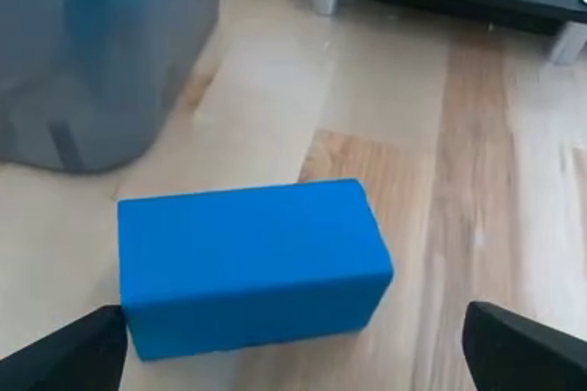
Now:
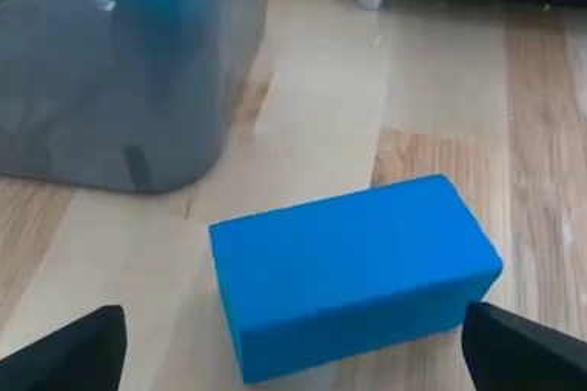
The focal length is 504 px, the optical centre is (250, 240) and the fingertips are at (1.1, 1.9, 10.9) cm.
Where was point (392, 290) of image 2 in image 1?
[289, 281]
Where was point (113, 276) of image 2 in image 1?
[34, 250]
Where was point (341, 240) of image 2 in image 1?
[245, 227]
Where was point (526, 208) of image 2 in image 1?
[443, 214]
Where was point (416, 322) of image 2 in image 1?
[314, 318]
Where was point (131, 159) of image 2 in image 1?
[58, 136]
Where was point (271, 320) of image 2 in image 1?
[166, 298]
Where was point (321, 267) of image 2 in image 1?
[221, 250]
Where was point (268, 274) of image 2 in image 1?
[168, 252]
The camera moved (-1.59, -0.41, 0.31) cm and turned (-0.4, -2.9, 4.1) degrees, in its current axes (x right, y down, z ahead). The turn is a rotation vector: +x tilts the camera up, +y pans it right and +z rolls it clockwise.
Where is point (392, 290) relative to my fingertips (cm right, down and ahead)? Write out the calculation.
Same point in image 1: (289, 281)
Lens distortion: small
With the camera's turn undone = (289, 281) rotated by (0.4, 2.9, -4.1) degrees = (317, 274)
Parallax in x = 317 − 392 = -75 px
Pixels from centre = 317 − 250 = 67 px
Depth = (focal length × move right − pixels from centre × move ahead) / parallax = (504 × (-1.59) − 67 × 0.31) / (-75) = (-801.36 − 20.77) / (-75) = -822.13 / (-75) = 11.0 cm
Right of the camera = (x − centre x) × depth / focal length = (392 − 250) × 11.0 / 504 = 3.1 cm
Down from the camera = (y − centre y) × depth / focal length = (290 − 240) × 11.0 / 504 = 1.1 cm
From the fingertips = (right, down, depth) − fingertips = (3.1, 1.1, 11.0) − (1.1, 1.9, 10.9) = (2.0, -0.8, 0.1) cm
If I closed now, would that point be between the fingertips? maybe
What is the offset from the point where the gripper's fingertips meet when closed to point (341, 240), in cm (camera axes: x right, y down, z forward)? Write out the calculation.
Same point in image 1: (245, 227)
Lens distortion: small
With the camera's turn undone = (245, 227) rotated by (0.4, 2.9, -4.1) degrees = (269, 223)
Parallax in x = 269 − 341 = -72 px
Pixels from centre = 269 − 250 = 19 px
Depth = (focal length × move right − pixels from centre × move ahead) / parallax = (504 × (-1.59) − 19 × 0.31) / (-72) = (-801.36 − 5.89) / (-72) = -807.25 / (-72) = 11.2 cm
Right of the camera = (x − centre x) × depth / focal length = (341 − 250) × 11.2 / 504 = 2.0 cm
Down from the camera = (y − centre y) × depth / focal length = (240 − 240) × 11.2 / 504 = 0.0 cm
From the fingertips = (right, down, depth) − fingertips = (2.0, 0.0, 11.2) − (1.1, 1.9, 10.9) = (0.9, -1.9, 0.3) cm
If I closed now, would that point be between the fingertips? maybe
